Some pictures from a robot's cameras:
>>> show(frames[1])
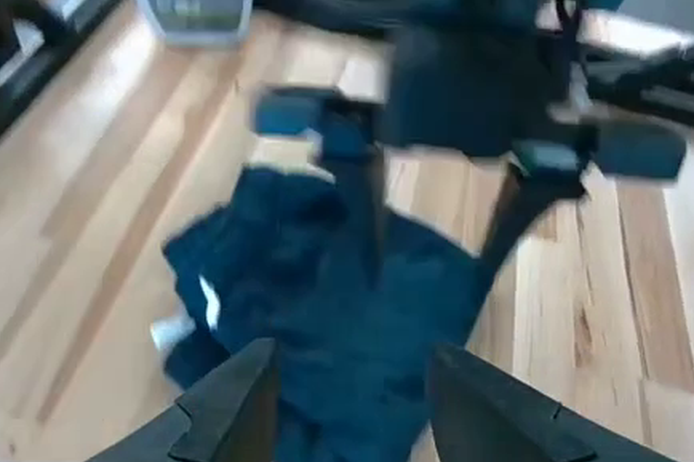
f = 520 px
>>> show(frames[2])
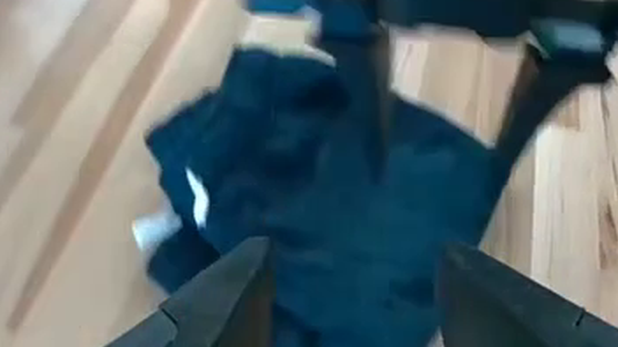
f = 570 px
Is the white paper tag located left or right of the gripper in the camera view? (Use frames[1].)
left
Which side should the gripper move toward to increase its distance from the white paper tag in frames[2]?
right
